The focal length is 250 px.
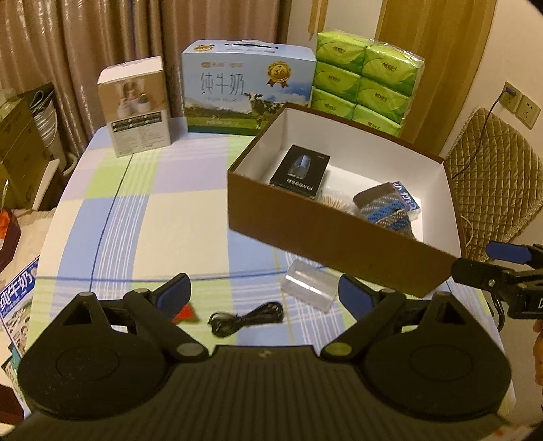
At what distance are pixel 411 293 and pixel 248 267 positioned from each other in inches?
10.19

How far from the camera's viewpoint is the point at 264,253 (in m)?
0.378

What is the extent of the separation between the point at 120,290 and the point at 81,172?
31.7 cm

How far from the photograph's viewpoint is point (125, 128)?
44.7cm

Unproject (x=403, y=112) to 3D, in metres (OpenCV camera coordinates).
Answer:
(0.326, -0.246, 0.502)

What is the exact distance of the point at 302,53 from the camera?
450mm

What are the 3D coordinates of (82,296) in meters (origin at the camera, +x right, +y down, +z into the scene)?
(-0.071, 0.031, 0.076)

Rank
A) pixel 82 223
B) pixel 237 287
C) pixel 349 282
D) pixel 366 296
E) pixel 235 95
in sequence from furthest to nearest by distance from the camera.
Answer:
pixel 235 95 > pixel 82 223 > pixel 237 287 > pixel 349 282 > pixel 366 296

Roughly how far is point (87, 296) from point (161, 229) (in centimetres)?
32.5

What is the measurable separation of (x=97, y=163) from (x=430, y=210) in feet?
2.329

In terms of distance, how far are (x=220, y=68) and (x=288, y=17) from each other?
39.49 inches

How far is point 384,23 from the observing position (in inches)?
18.12

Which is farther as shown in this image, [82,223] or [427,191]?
[427,191]

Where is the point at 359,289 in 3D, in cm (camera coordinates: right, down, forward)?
(4.5, 3.5, 11.3)

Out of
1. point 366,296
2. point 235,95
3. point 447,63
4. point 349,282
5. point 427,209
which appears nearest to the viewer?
point 366,296

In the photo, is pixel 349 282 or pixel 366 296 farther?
pixel 349 282

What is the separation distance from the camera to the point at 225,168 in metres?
0.492

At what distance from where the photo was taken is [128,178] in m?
0.451

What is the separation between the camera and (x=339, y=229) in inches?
11.89

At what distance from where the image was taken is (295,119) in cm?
47.8

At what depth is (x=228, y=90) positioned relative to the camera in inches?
18.97

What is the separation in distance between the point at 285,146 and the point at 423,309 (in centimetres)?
48.8

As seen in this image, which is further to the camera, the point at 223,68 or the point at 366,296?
the point at 223,68
